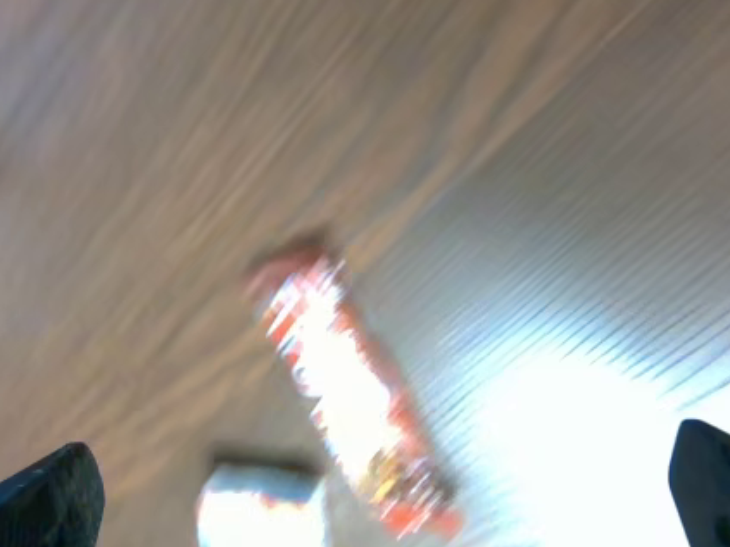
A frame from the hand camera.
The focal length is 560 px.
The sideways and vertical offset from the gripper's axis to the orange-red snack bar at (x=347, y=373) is 1.7 cm left and 11.3 cm down.
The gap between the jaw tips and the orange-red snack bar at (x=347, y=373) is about 22.8 cm.
